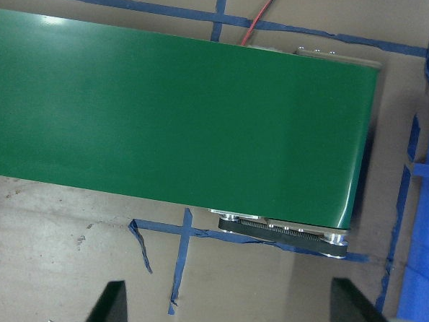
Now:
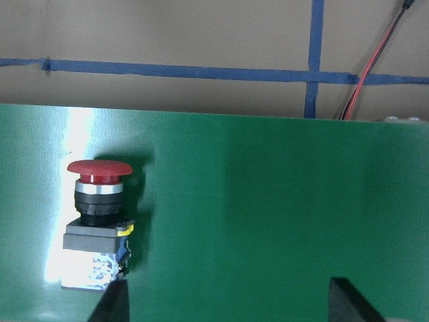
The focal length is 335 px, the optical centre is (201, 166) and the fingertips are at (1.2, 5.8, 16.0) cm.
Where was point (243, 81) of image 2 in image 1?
[163, 16]
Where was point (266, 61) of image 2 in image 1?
[183, 2]
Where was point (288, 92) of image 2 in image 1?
[198, 28]
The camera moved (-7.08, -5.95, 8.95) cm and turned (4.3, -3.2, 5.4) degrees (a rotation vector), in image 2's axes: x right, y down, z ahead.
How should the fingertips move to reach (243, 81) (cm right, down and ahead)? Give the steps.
Same point in image 1: (163, 16)
Lens distortion: small
Without the rotation = (163, 16) rotated by (-4.3, 3.2, -5.4) degrees = (170, 49)
Shift in x = 170 - 243 = -73 px
Pixels from centre = 170 - 201 = -31 px
Depth = (focal length × move right - pixels from centre × move ahead) / shift = (335 × (-7.08) - (-31) × 8.95) / (-73) = (-2371.8 - (-277.45)) / (-73) = -2094.35 / (-73) = 28.7 cm
Right of the camera = (x - centre x) × depth / focal length = (243 - 201) × 28.7 / 335 = 3.6 cm
Down from the camera = (y - centre y) × depth / focal length = (81 - 166) × 28.7 / 335 = -7.3 cm
From the fingertips = (right, down, depth) - fingertips = (3.6, -7.3, 28.7) - (1.2, 5.8, 16.0) = (2.4, -13.1, 12.7) cm
Would closing now pinch that exact spot? no
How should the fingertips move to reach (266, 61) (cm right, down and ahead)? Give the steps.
Same point in image 1: (183, 2)
Lens distortion: small
Without the rotation = (183, 2) rotated by (-4.3, 3.2, -5.4) degrees = (188, 34)
Shift in x = 188 - 266 = -78 px
Pixels from centre = 188 - 201 = -13 px
Depth = (focal length × move right - pixels from centre × move ahead) / shift = (335 × (-7.08) - (-13) × 8.95) / (-78) = (-2371.8 - (-116.35)) / (-78) = -2255.45 / (-78) = 28.9 cm
Right of the camera = (x - centre x) × depth / focal length = (266 - 201) × 28.9 / 335 = 5.6 cm
Down from the camera = (y - centre y) × depth / focal length = (61 - 166) × 28.9 / 335 = -9.1 cm
From the fingertips = (right, down, depth) - fingertips = (5.6, -9.1, 28.9) - (1.2, 5.8, 16.0) = (4.4, -14.9, 12.9) cm
Would closing now pinch that exact spot? no
